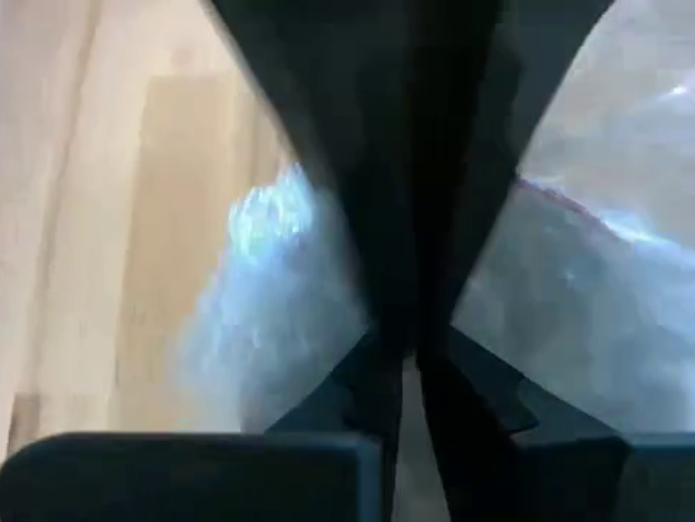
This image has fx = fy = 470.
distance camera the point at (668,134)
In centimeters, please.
20.3 centimeters
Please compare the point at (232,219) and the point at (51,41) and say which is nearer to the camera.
The point at (232,219)
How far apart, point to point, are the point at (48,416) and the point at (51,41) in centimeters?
19.5 centimeters
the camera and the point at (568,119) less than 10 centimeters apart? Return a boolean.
False
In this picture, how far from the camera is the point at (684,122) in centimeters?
20.2 centimeters
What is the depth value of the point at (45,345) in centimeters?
22.4 centimeters
